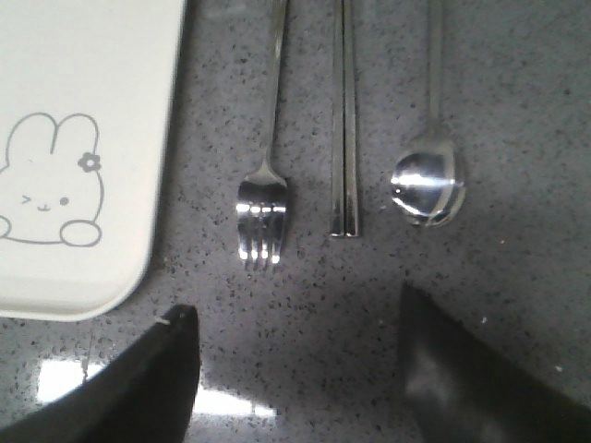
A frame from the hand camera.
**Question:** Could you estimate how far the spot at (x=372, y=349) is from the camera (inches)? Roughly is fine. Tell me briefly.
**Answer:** 8 inches from the camera.

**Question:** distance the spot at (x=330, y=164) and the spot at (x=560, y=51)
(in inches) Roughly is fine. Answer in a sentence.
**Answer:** It comes to 6 inches.

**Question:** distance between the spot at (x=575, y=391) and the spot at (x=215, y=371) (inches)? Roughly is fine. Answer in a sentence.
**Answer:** I get 7 inches.

